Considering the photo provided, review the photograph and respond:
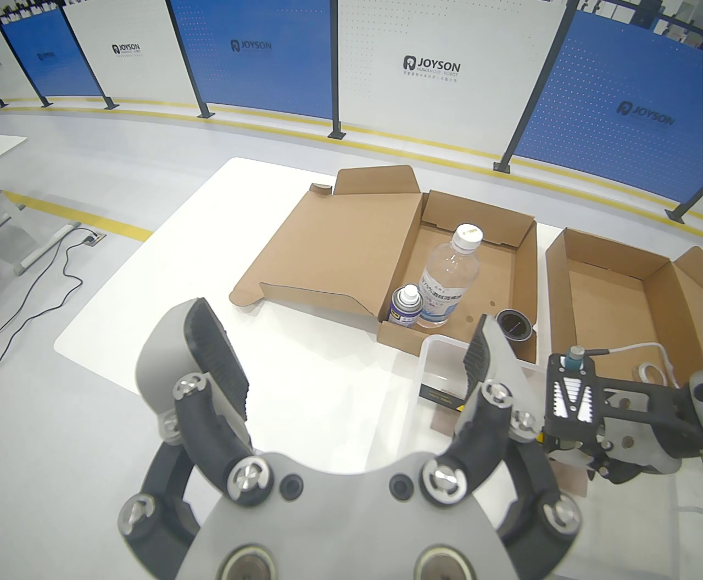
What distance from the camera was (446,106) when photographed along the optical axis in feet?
6.43

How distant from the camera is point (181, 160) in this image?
2164 millimetres

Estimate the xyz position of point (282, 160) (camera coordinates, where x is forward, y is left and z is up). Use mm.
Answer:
(2146, 532, 1167)

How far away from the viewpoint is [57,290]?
1.43m

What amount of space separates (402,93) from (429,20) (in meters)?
0.47

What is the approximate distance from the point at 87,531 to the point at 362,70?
303.1 centimetres

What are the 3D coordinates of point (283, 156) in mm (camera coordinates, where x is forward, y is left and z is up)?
(2184, 533, 1221)

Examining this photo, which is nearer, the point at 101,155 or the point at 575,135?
the point at 575,135

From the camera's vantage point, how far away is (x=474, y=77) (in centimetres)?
175.2

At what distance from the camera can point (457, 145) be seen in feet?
7.11

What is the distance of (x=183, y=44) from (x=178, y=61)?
0.19 metres

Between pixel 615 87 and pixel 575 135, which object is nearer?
pixel 615 87

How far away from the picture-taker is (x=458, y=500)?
0.06 meters

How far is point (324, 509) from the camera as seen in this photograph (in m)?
0.06

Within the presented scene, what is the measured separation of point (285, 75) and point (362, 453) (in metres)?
2.85

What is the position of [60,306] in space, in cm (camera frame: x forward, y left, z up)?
(137.0, 160.8, -3.1)

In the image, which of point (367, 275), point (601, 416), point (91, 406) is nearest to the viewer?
point (601, 416)

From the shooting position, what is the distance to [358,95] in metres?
2.11

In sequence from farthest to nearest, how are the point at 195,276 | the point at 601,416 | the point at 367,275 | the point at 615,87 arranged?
the point at 615,87 → the point at 195,276 → the point at 367,275 → the point at 601,416

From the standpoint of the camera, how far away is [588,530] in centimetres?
28.5

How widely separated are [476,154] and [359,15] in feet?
4.40

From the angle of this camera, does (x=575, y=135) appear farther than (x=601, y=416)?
Yes

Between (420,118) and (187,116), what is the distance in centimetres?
239.4
